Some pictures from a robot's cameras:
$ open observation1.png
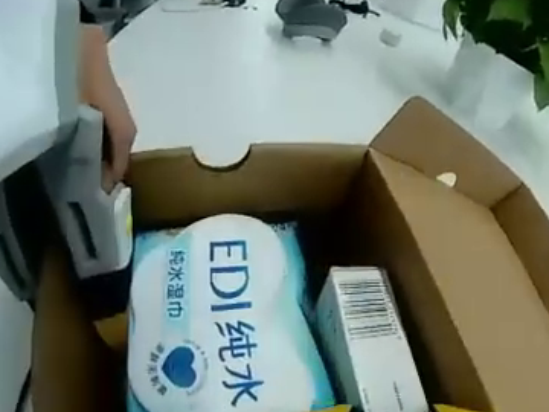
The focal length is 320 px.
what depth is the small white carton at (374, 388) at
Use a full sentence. The small white carton at (374, 388) is at a depth of 101 millimetres.
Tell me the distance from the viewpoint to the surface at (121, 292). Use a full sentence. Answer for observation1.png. Along the camera's viewing axis, the surface at (121, 292) is 129 millimetres out.
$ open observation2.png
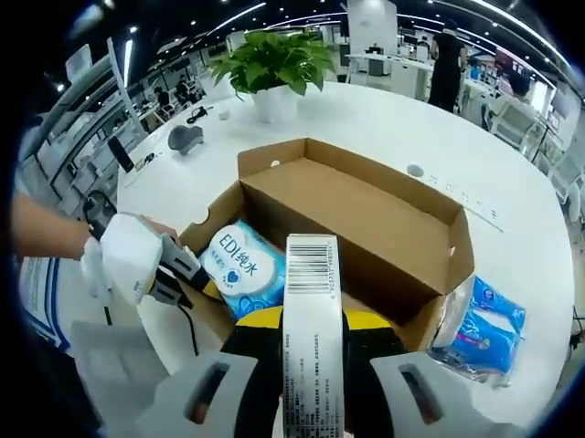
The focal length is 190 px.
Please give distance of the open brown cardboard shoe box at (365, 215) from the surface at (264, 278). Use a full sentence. distance from the open brown cardboard shoe box at (365, 215) to the surface at (264, 278) is roughly 137 millimetres
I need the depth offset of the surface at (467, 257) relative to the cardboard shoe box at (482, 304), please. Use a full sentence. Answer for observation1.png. From the viewpoint, the surface at (467, 257) is farther than the cardboard shoe box at (482, 304) by approximately 23 millimetres.
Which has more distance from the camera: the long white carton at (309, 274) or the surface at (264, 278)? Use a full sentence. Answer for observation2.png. Ranking the surface at (264, 278) and the long white carton at (309, 274) by depth, the farther comes out as the surface at (264, 278).
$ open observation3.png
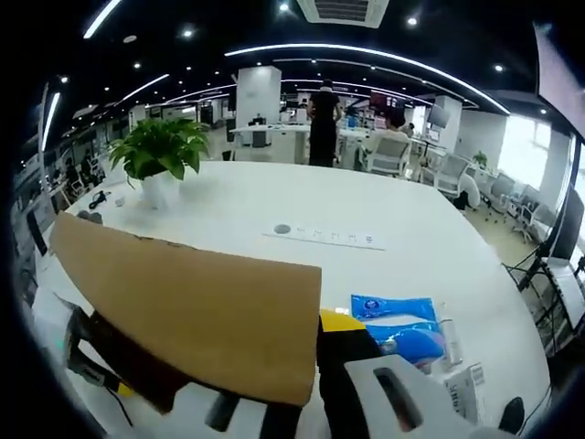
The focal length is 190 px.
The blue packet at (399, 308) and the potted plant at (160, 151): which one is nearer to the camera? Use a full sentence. In this photo, of the blue packet at (399, 308) and the potted plant at (160, 151), the one closer to the camera is the blue packet.
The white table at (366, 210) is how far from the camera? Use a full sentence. In this image, the depth of the white table at (366, 210) is roughly 576 millimetres.
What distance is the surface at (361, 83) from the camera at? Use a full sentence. Relative to the camera, the surface at (361, 83) sits at a depth of 4892 millimetres.
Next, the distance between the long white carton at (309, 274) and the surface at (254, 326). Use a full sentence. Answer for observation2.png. The actual distance between the long white carton at (309, 274) and the surface at (254, 326) is close to 36 millimetres.
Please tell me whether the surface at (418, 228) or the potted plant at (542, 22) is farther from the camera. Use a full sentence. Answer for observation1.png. Between the surface at (418, 228) and the potted plant at (542, 22), the one lying at greater depth is the potted plant at (542, 22).
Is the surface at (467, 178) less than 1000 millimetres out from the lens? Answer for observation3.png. No
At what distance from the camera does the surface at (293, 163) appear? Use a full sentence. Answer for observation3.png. The surface at (293, 163) appears at a camera distance of 3047 millimetres.
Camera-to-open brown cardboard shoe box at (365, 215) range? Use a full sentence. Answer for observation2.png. The open brown cardboard shoe box at (365, 215) sits 221 millimetres from the camera.
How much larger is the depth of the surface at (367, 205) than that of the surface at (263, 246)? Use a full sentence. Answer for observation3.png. Seen from the camera, the surface at (367, 205) lies further off than the surface at (263, 246) by about 204 millimetres.
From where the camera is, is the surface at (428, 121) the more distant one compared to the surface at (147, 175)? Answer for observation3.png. Yes
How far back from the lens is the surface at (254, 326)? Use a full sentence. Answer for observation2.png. The surface at (254, 326) has a depth from the camera of 77 millimetres.
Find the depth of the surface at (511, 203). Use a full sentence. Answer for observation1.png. From the lens, the surface at (511, 203) is about 210 millimetres away.
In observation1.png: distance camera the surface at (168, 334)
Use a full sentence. Along the camera's viewing axis, the surface at (168, 334) is 115 millimetres out.
